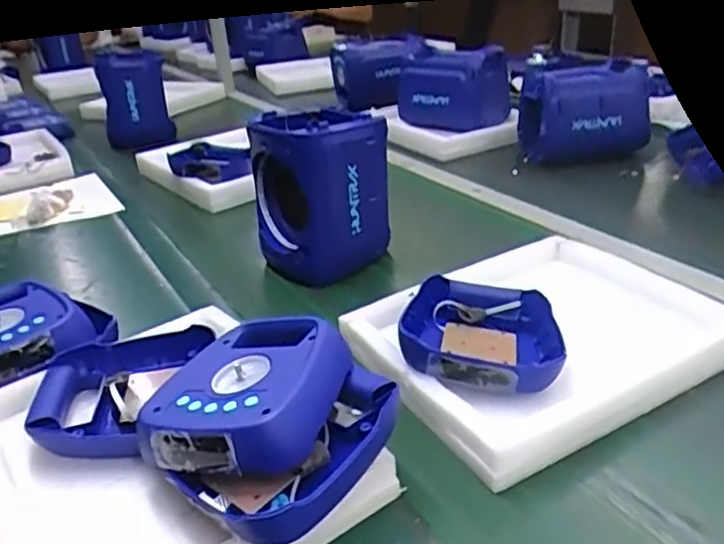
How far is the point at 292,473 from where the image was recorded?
49.0 centimetres

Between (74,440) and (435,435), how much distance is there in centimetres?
32.8

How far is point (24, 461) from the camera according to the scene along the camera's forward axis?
0.58 m

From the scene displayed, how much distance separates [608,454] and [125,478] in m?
0.44

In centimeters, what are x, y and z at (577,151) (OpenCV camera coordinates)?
(46.2, -25.8, 140.1)

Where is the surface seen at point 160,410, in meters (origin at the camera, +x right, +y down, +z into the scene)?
(-0.166, 0.114, 0.539)

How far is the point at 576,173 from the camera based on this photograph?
144.0 cm

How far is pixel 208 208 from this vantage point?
1.24 meters

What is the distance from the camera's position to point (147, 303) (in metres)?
0.97

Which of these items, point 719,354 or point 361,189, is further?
point 361,189

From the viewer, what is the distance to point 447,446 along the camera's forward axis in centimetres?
60.5

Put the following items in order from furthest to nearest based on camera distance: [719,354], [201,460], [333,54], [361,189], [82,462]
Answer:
[333,54] → [361,189] → [719,354] → [82,462] → [201,460]

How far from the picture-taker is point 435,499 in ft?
1.79

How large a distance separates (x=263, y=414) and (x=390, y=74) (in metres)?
1.66

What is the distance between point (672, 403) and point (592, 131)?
791mm

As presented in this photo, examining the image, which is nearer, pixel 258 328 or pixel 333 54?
pixel 258 328

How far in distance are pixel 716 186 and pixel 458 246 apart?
19.02 inches

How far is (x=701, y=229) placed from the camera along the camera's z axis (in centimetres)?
120.8

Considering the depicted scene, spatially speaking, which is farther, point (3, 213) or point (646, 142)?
point (646, 142)

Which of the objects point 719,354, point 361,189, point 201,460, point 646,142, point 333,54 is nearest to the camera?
point 201,460

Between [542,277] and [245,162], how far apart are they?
2.019ft

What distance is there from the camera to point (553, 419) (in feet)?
1.91

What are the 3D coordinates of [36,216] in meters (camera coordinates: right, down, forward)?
(-0.600, -0.101, 1.204)
